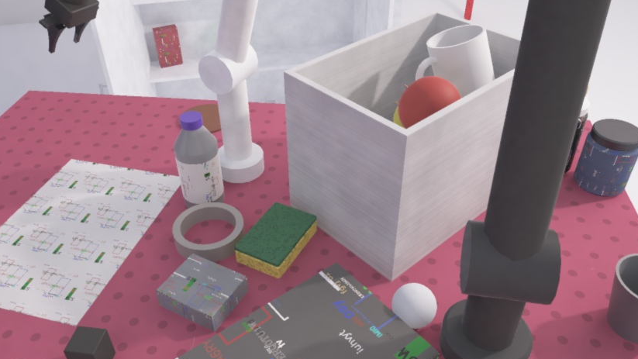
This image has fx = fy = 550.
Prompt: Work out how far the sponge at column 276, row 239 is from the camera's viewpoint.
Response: Roughly 0.720 meters.

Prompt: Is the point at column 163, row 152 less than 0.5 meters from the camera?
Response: Nope.

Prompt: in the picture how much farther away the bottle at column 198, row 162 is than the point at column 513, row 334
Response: The bottle at column 198, row 162 sits 0.184 meters further back.

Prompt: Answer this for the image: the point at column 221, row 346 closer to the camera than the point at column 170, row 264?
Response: Yep.

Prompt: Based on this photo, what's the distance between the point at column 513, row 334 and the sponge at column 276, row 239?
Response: The distance is about 0.307 meters.

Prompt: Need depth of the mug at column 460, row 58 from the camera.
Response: The camera is 0.717 meters from the mug at column 460, row 58.

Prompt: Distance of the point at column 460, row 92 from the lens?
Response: Close to 0.742 meters.

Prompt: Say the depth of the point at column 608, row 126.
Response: The camera is 0.801 meters from the point at column 608, row 126.

